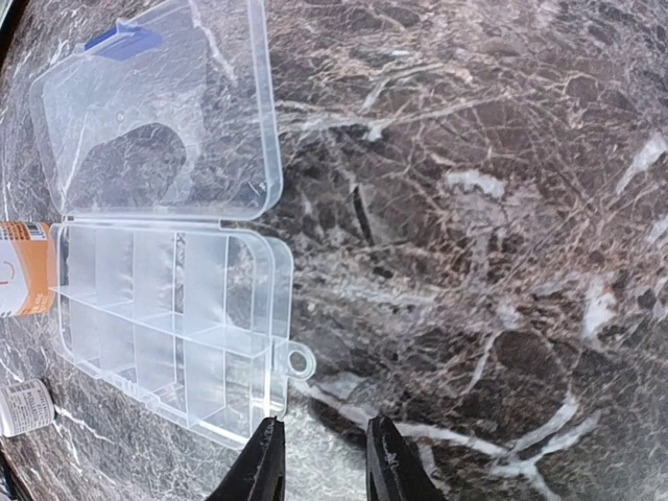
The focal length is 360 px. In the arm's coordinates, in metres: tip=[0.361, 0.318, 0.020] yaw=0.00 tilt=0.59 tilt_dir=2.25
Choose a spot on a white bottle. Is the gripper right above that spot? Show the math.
White bottle: pixel (36, 412)
Where the gripper would land: (335, 421)
Offset right in the picture: about -0.205 m
Offset up in the picture: about -0.054 m, ignoring height (the point only appears above the landing spot because of the viewpoint)
Picture right, in the arm's axes = (cos(yaw), sin(yaw)) = (cos(0.00), sin(0.00)) = (1.000, 0.000)
Picture up, in the arm's axes = (-sin(yaw), cos(yaw)) = (0.000, 1.000)
Move = offset right * picture right + offset up * picture up = -0.205 * (1.000, 0.000) + (-0.054) * (0.000, 1.000) = (-0.205, -0.054) m
Target = tip + move = (0.361, 0.318) + (-0.205, -0.054) = (0.156, 0.264) m
Length of the move = sqrt((-0.205)^2 + (-0.054)^2) = 0.212 m
Lined up (within 0.02 m)? 0.212 >= 0.02, so no
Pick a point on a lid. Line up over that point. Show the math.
Lid: pixel (153, 119)
Where the gripper would land: (335, 421)
Offset right in the picture: about -0.080 m
Offset up in the picture: about 0.107 m
Picture right, in the arm's axes = (cos(yaw), sin(yaw)) = (cos(0.00), sin(0.00)) = (1.000, 0.000)
Picture up, in the arm's axes = (-sin(yaw), cos(yaw)) = (0.000, 1.000)
Move = offset right * picture right + offset up * picture up = -0.080 * (1.000, 0.000) + 0.107 * (0.000, 1.000) = (-0.080, 0.107) m
Target = tip + move = (0.361, 0.318) + (-0.080, 0.107) = (0.281, 0.425) m
Length of the move = sqrt((-0.080)^2 + 0.107^2) = 0.134 m
Lined up to begin with (within 0.02 m)? 0.134 >= 0.02, so no
